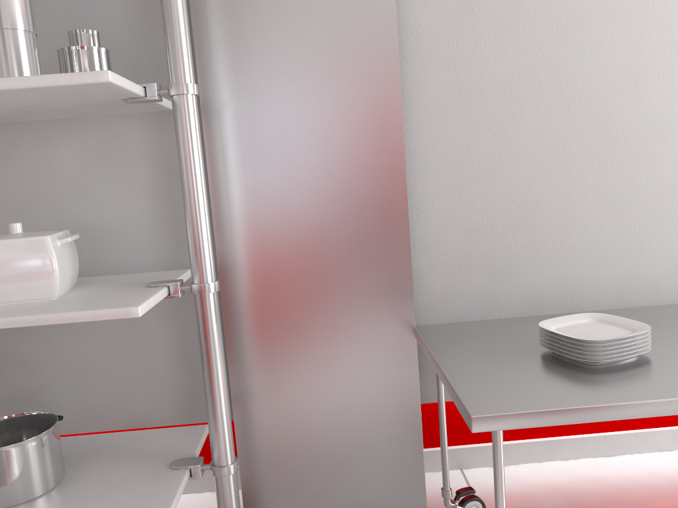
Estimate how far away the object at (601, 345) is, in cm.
148.0
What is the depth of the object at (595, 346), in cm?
148.1
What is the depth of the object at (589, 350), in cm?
148.2
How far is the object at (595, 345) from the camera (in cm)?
147.8
